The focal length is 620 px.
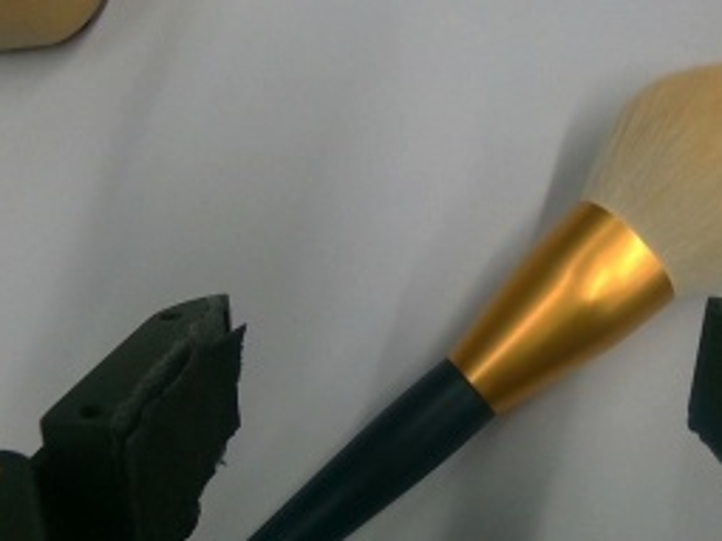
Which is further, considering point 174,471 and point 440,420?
point 440,420

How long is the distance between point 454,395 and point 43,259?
11.4 centimetres

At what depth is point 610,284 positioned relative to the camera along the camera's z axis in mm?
125

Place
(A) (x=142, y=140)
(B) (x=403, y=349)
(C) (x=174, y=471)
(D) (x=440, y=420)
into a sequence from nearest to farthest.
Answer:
(C) (x=174, y=471) → (D) (x=440, y=420) → (B) (x=403, y=349) → (A) (x=142, y=140)

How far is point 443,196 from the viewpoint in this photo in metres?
0.16

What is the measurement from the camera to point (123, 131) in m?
0.17

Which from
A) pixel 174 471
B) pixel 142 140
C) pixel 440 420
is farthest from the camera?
pixel 142 140

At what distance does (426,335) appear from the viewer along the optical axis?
0.15 metres

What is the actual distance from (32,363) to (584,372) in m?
0.14

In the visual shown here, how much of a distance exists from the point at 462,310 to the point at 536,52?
7.3cm

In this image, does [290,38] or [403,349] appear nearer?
[403,349]

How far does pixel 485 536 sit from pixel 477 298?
57 millimetres

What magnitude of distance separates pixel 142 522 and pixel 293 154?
11.4cm

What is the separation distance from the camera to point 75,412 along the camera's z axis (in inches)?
2.65

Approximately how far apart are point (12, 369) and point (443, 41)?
142 mm

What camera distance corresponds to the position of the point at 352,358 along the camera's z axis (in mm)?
153

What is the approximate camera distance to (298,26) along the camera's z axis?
0.17 metres

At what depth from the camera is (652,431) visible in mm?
140

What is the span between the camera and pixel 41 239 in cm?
17.0

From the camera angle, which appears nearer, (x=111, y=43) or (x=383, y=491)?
(x=383, y=491)

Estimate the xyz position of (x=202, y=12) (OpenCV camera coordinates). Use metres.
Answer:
(-0.044, -0.072, 0.179)

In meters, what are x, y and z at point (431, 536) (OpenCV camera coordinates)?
(0.017, 0.063, 0.142)

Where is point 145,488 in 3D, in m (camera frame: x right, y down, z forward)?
(-0.024, 0.024, 0.069)
